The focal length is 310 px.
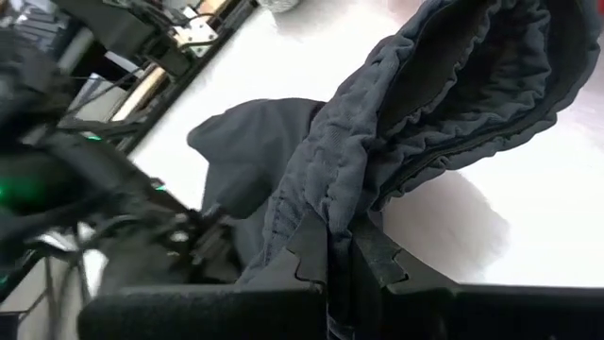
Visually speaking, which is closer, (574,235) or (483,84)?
(483,84)

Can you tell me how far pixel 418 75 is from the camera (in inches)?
4.72

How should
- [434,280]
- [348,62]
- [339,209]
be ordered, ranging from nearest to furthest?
[434,280], [339,209], [348,62]

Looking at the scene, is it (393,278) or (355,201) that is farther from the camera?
(355,201)

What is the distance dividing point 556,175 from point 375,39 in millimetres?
241

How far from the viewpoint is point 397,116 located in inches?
4.60

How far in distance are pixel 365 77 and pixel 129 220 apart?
16.5 cm

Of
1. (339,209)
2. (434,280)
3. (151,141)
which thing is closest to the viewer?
(434,280)

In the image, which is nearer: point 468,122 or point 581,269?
point 468,122

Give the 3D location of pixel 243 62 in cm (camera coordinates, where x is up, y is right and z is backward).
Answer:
(17.6, -9.7, -49.5)

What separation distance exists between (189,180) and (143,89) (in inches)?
11.06

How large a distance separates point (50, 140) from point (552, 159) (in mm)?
357

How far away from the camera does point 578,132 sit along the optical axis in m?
0.236

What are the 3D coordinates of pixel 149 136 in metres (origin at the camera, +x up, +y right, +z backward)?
(0.065, -0.284, -0.562)

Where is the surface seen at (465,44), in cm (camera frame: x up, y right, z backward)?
(5.0, 6.4, -12.0)

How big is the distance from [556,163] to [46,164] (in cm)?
35.4

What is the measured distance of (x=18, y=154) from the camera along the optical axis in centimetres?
17.0

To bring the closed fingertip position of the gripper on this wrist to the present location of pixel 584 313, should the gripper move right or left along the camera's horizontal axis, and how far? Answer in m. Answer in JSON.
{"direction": "right", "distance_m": 0.021}

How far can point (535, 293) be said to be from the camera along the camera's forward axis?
0.035 metres

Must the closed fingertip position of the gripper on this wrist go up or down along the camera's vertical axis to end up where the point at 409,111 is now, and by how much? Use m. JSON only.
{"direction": "up", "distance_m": 0.042}

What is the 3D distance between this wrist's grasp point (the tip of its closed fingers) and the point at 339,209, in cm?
2.2

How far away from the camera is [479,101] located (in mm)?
127

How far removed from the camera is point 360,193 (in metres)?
0.092

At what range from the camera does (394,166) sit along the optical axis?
0.109m

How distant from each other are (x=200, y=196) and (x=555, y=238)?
1.283 ft

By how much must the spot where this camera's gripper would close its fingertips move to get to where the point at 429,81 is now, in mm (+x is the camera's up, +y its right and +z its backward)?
(54, 39, -11)

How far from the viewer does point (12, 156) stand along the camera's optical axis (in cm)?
16.7
